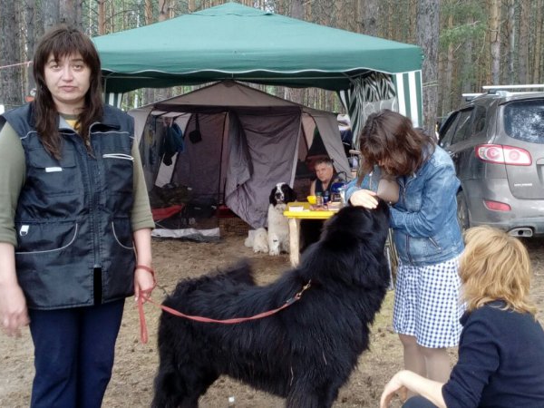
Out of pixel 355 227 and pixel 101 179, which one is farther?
pixel 355 227

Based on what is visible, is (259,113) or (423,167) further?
(259,113)

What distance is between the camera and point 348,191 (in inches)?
100

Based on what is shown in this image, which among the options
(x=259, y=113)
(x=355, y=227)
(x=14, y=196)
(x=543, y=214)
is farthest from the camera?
(x=259, y=113)

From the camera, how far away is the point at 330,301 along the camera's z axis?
223cm

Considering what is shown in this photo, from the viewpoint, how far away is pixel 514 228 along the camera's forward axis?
502cm

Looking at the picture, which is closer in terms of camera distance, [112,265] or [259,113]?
[112,265]

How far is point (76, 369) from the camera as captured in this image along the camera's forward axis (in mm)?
1965

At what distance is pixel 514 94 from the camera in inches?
207

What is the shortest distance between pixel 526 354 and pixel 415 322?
0.89m

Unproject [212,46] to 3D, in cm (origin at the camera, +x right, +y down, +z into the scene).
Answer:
(-56, -149, 510)

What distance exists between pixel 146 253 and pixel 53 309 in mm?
386

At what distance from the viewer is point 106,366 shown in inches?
78.6

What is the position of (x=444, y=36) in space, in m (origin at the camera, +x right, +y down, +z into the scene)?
(5.38, -5.21, 16.66)

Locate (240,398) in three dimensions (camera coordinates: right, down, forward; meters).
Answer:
(-0.19, 1.16, 3.22)

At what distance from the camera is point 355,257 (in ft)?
7.16

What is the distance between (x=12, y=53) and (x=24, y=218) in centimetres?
1579

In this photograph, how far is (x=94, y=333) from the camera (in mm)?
1951

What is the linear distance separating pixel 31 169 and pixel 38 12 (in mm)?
29806

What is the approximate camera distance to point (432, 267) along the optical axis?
2.44 m

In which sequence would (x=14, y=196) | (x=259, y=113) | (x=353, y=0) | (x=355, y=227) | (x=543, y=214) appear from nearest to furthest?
(x=14, y=196), (x=355, y=227), (x=543, y=214), (x=259, y=113), (x=353, y=0)

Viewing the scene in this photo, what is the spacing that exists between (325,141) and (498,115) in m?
3.25

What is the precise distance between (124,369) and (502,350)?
270cm
